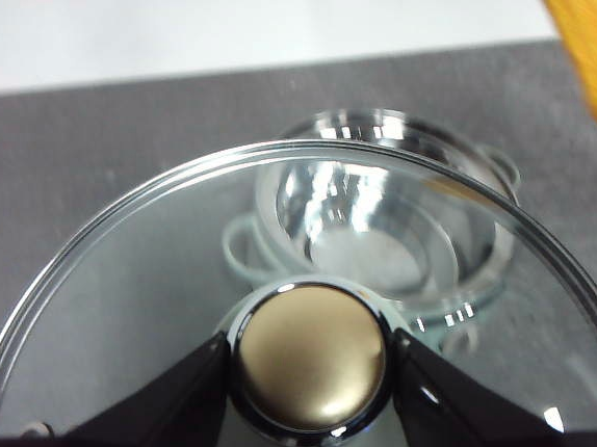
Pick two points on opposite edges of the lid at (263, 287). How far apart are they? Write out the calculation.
Actual size ≈ 20.8 cm
Edges: (27, 290), (593, 284)
Apparent size = √((593 - 27)² + (290 - 284)²) = 566 px
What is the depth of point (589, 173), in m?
0.686
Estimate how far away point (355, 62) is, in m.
0.804
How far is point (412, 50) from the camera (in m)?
0.851
